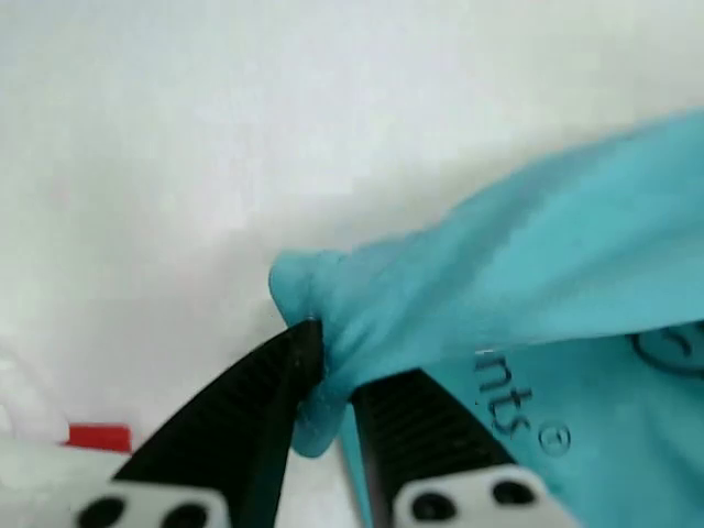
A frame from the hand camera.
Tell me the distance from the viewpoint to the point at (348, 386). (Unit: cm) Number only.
11.6
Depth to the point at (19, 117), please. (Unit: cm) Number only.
27.5
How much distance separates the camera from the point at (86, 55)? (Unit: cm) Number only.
27.6
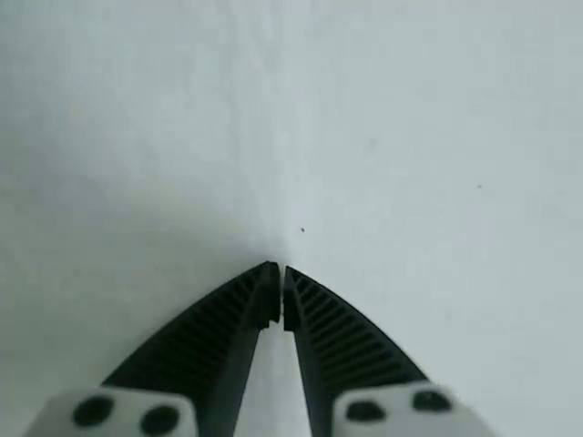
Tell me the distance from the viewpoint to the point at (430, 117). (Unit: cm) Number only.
12.4
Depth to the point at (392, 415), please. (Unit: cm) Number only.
7.3
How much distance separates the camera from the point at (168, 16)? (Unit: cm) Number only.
10.9
